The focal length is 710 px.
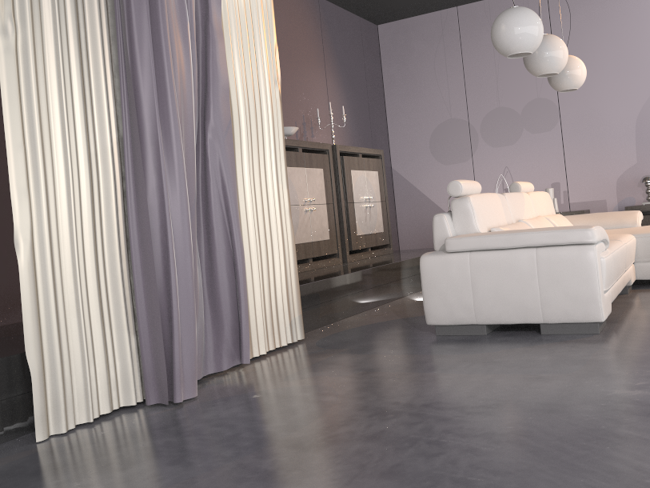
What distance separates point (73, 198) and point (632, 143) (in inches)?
243

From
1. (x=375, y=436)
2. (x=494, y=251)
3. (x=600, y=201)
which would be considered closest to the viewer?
(x=375, y=436)

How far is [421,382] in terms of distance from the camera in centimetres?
287

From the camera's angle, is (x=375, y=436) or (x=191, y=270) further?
(x=191, y=270)

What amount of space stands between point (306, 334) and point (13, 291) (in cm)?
170

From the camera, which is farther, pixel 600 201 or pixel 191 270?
pixel 600 201

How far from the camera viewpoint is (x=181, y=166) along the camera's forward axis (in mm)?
2980

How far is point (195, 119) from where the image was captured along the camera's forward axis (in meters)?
3.23

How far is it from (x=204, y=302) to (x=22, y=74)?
1.30m

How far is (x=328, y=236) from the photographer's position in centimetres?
610

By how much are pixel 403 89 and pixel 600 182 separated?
247 cm

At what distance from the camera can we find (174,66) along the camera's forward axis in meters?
3.03

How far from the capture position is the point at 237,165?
370 cm

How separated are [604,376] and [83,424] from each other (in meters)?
1.98

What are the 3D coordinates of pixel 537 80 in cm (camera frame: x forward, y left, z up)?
(761, -231, 178)

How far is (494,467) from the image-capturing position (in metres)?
1.87

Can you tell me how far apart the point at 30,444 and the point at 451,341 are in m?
2.08

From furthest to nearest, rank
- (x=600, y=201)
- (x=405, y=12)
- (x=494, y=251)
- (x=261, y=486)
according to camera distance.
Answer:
(x=405, y=12) > (x=600, y=201) > (x=494, y=251) > (x=261, y=486)

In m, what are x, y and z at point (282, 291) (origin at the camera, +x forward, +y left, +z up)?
(4.02, 0.24, -0.27)

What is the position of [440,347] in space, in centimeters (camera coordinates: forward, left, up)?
(358, -58, -52)

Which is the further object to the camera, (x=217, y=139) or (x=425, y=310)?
(x=425, y=310)

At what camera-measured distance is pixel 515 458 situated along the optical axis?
1922 mm

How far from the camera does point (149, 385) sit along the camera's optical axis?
2884 mm
